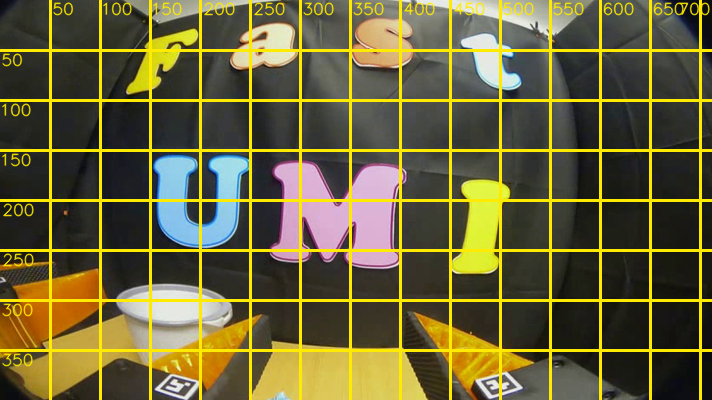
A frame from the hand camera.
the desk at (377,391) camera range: 45.9 cm.
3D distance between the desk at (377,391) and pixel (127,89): 132.3 cm.
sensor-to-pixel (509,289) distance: 67.5 cm.
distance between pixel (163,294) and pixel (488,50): 129.5 cm.
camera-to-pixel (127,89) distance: 66.3 cm.
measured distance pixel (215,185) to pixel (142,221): 28.9 cm.
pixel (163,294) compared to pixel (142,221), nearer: Pixel (163,294).
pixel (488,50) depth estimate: 79.2 cm.
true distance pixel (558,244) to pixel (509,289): 24.0 cm.
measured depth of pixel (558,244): 68.9 cm.
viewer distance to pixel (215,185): 67.8 cm.
